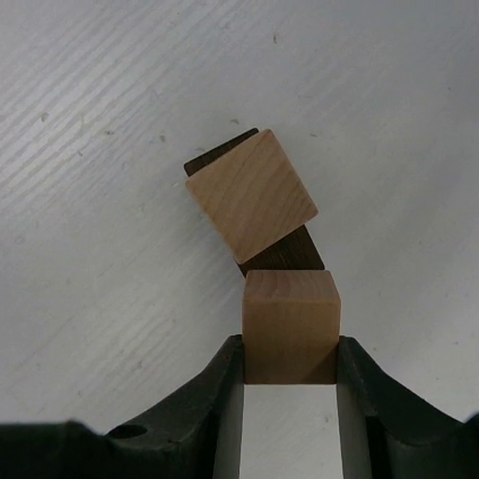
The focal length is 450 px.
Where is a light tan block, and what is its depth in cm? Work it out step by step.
Location: (252, 194)
Edge pixels: (226, 154), (280, 237)
Size in pixels = sqrt((280 - 226)**2 + (237 - 154)**2) = 99 px
Real size ~ 2.9 cm
Depth = focal length * real size / size in pixels = 450 * 2.9 / 99 = 13.2 cm
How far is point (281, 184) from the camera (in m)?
0.13
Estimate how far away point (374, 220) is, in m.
0.20
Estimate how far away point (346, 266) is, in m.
0.20
